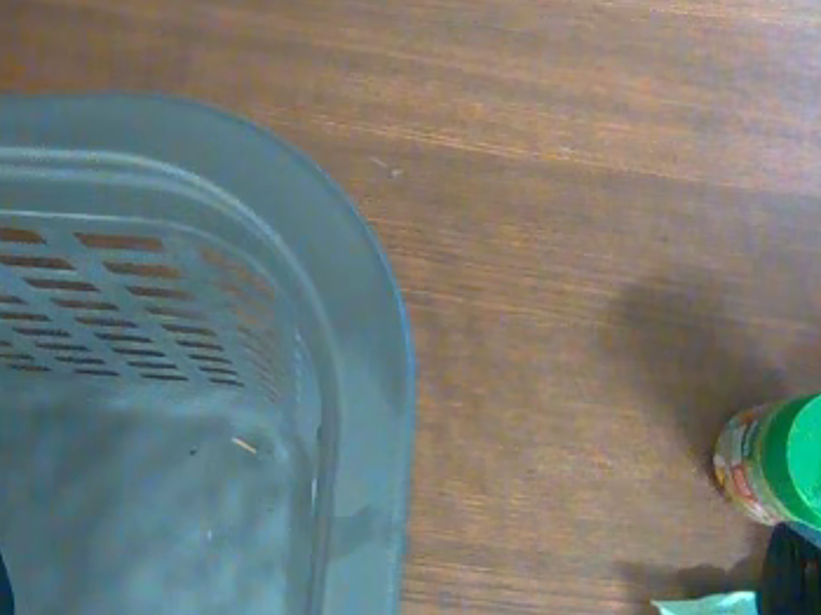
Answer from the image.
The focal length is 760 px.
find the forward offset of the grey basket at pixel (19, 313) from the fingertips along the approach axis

It's 200 mm.

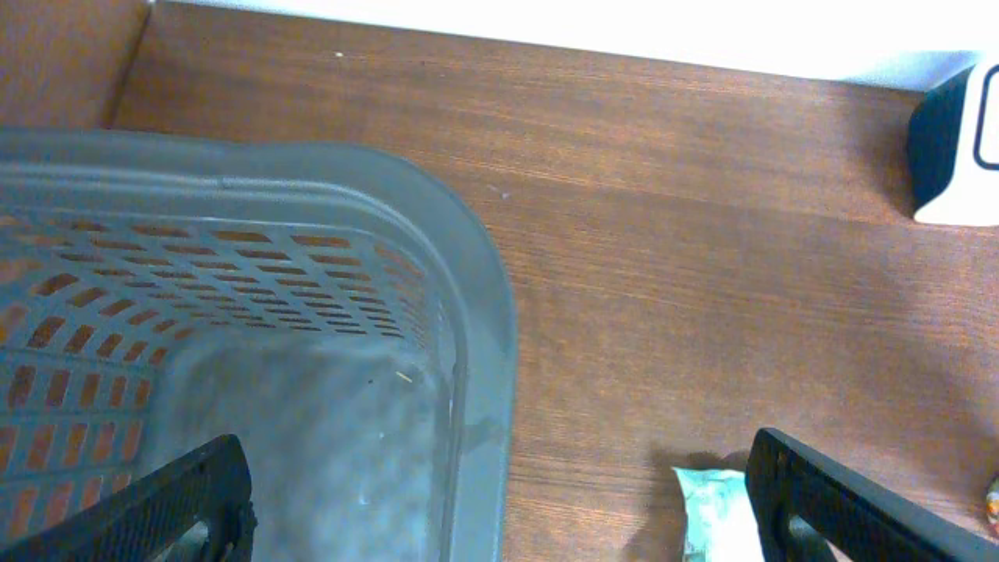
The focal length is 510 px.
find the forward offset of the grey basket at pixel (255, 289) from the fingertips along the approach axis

It's 202 mm.

